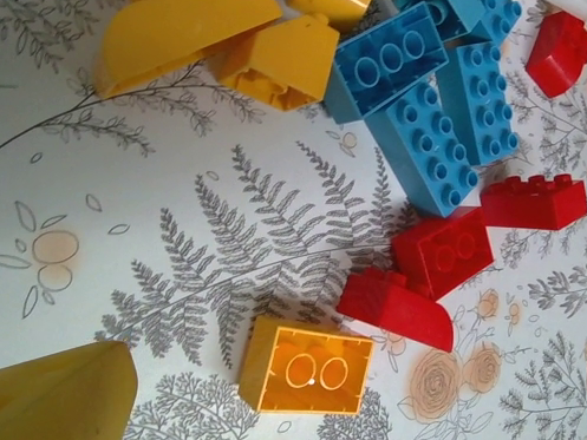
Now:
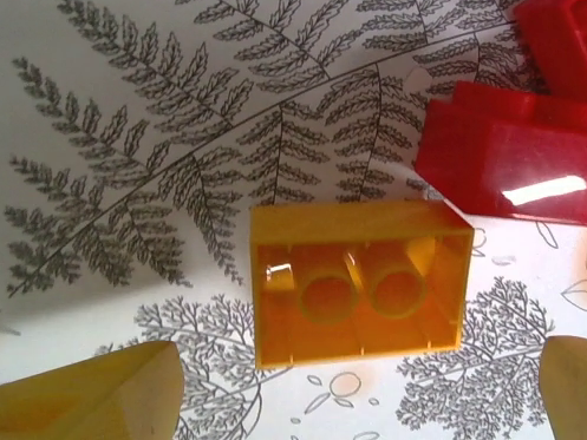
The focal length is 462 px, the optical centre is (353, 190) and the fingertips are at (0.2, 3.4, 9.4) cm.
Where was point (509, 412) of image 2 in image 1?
out of view
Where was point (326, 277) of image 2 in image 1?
[303, 356]
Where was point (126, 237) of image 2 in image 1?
[176, 324]
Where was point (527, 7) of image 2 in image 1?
[399, 239]
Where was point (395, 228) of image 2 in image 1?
[339, 334]
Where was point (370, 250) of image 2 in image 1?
[327, 344]
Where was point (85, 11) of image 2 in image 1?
[207, 194]
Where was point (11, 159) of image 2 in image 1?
[133, 261]
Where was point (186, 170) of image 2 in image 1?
[224, 288]
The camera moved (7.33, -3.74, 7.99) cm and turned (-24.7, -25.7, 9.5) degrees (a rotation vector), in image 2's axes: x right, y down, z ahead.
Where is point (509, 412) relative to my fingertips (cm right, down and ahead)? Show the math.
Match in image 1: out of view, so can't triangulate
Depth ≈ 15.2 cm
Right of the camera = (x - centre x) * depth / focal length = (509 - 353) * 15.2 / 462 = 5.1 cm
Down from the camera = (y - centre y) * depth / focal length = (412 - 190) * 15.2 / 462 = 7.3 cm
From the fingertips = (right, down, depth) - fingertips = (5.1, 7.3, 15.2) - (0.2, 3.4, 9.4) = (4.9, 3.9, 5.8) cm
If I closed now, would that point be between the fingertips? no
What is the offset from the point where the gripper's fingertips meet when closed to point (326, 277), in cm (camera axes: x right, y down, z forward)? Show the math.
Match in image 1: (303, 356)
Lens distortion: small
Without the rotation = (303, 356) rotated by (24.7, 25.7, -9.5) degrees = (528, 139)
Shift in x = 528 - 326 = 202 px
Pixels from centre = 528 - 353 = 175 px
Depth = (focal length * move right - pixels from centre * move ahead) / shift = (462 * 7.33 - 175 * 7.99) / 202 = (3386.46 - 1398.25) / 202 = 1988.21 / 202 = 9.8 cm
Right of the camera = (x - centre x) * depth / focal length = (326 - 353) * 9.8 / 462 = -0.6 cm
Down from the camera = (y - centre y) * depth / focal length = (277 - 190) * 9.8 / 462 = 1.8 cm
From the fingertips = (right, down, depth) - fingertips = (-0.6, 1.8, 9.8) - (0.2, 3.4, 9.4) = (-0.8, -1.6, 0.4) cm
If I closed now, would that point be between the fingertips? maybe
